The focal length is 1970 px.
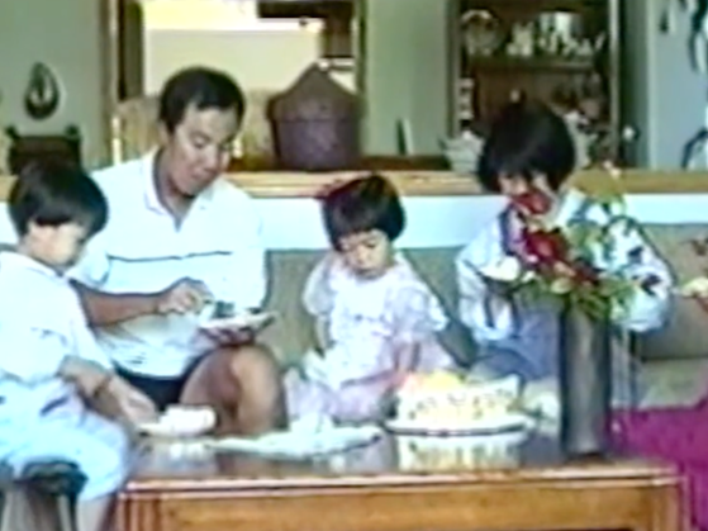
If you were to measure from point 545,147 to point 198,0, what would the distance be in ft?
7.53

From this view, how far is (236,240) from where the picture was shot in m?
4.15

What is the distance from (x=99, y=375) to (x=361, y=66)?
283cm

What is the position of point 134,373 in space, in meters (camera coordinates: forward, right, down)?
(4.03, -0.45, 0.22)

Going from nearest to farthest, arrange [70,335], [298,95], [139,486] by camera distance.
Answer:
[139,486] < [70,335] < [298,95]

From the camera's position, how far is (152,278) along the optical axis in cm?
412

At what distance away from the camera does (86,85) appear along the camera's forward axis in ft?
18.9

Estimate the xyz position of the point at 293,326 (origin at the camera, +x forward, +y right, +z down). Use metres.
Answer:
(4.61, -0.14, 0.14)

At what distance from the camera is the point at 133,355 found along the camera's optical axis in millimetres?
4035

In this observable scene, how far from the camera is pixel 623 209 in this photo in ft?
11.3

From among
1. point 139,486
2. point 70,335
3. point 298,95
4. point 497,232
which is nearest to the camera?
point 139,486

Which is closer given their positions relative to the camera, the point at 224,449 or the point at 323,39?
the point at 224,449

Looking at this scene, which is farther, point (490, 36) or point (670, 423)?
point (490, 36)

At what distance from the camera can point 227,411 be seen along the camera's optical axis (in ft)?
12.8

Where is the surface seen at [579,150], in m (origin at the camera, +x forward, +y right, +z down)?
(5.46, 0.63, -0.32)

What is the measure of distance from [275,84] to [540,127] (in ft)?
6.20

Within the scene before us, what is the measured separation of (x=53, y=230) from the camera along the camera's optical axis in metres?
3.49

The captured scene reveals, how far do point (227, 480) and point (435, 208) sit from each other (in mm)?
2296

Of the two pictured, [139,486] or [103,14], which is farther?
[103,14]

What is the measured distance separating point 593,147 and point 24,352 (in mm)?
2467

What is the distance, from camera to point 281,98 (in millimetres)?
5575

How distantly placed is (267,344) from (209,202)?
1.64 ft

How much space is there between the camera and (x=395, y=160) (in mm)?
5478
